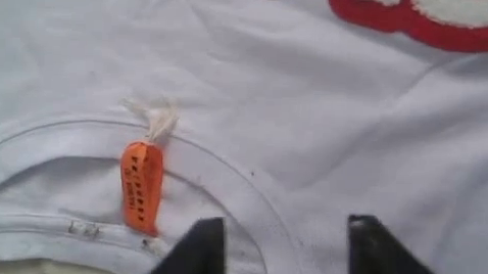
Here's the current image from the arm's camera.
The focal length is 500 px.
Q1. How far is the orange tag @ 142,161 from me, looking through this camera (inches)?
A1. Approx. 9.3 inches.

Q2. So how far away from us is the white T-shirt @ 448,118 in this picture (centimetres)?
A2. Approx. 23.2 centimetres.

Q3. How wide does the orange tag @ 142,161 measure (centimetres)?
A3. Approx. 1.8 centimetres.

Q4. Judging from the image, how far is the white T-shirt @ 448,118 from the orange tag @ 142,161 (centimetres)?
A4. Approx. 14.3 centimetres.

